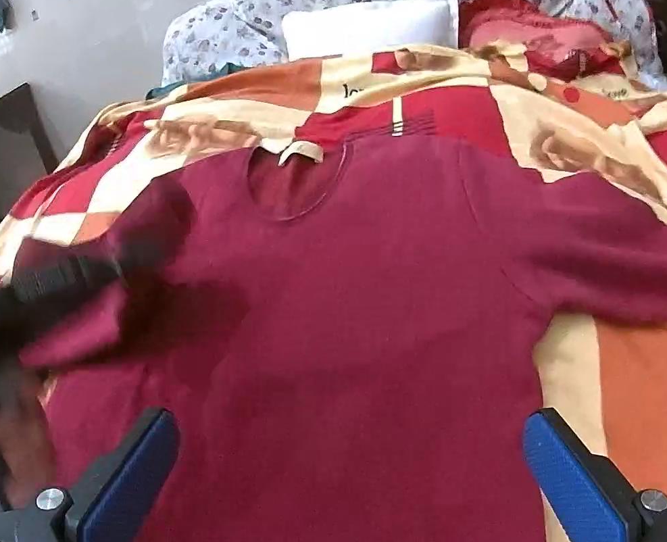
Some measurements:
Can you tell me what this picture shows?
A maroon long-sleeved top is spread out on a colorful patterned bedcover, with pillows behind it, a blurred dark object at the left, and two blue-padded gripper fingers at the bottom.
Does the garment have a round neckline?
Yes, its neckline is round.
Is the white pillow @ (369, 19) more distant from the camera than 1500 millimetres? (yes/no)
no
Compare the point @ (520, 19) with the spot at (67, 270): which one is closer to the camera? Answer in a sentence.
The nearer one is the spot at (67, 270).
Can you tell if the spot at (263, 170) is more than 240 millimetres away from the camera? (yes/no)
yes
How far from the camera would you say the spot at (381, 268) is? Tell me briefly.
286 millimetres from the camera.
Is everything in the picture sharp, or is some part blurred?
The dark object and hand at the left edge are blurred, while most of the rest is reasonably clear.
